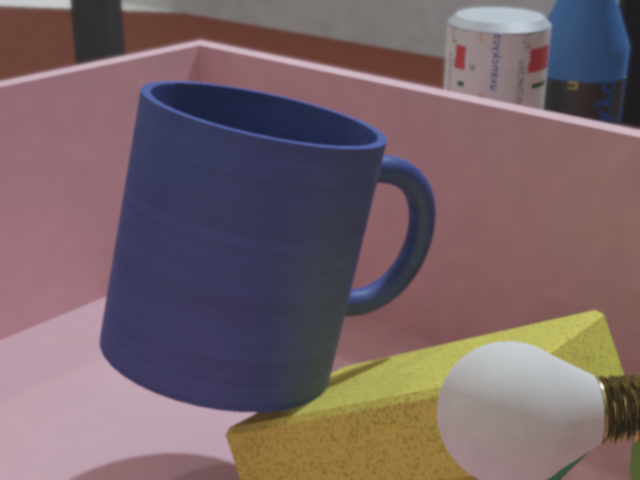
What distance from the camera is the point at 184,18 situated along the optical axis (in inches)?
195.42

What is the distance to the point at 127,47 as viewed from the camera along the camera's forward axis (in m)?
4.331

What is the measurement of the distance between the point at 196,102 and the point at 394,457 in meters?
0.141

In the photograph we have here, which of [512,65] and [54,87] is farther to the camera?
[512,65]

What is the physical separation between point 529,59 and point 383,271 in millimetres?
133

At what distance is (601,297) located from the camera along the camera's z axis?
39.6cm

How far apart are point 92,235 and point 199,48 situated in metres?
0.110

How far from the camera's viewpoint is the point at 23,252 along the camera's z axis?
18.02 inches

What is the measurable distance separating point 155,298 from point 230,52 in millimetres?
222

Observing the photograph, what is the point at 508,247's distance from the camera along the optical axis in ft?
1.371

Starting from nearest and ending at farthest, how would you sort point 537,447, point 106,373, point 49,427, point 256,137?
1. point 537,447
2. point 256,137
3. point 49,427
4. point 106,373

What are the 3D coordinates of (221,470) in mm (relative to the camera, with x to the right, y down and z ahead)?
(-37, 86, 370)

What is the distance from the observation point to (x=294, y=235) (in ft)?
0.961

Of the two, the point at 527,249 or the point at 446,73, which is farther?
the point at 446,73

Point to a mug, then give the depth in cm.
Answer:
(248, 245), 29.0 cm

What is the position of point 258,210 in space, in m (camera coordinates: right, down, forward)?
(-0.018, -0.009, 0.287)

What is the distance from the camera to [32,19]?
4.910 m

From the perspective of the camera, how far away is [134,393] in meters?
0.419
